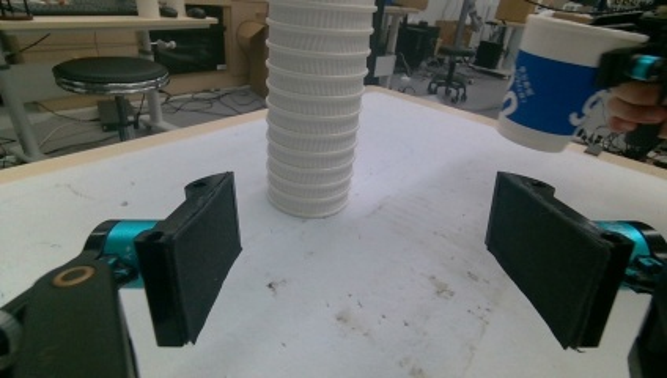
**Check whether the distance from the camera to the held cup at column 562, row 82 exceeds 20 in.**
No

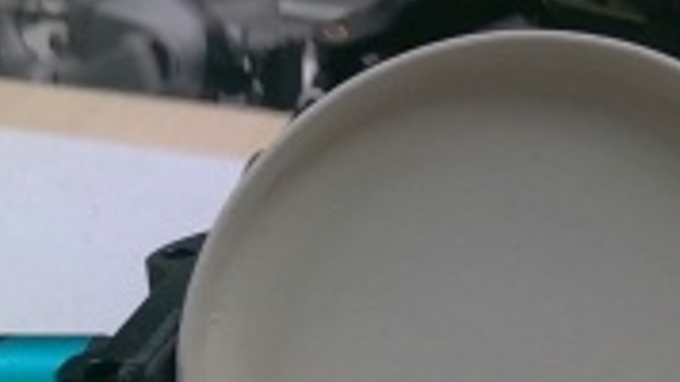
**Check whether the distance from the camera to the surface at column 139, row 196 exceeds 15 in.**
Yes

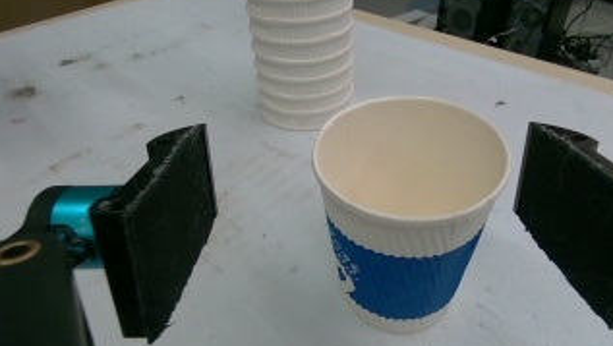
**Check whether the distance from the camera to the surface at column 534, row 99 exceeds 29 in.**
No

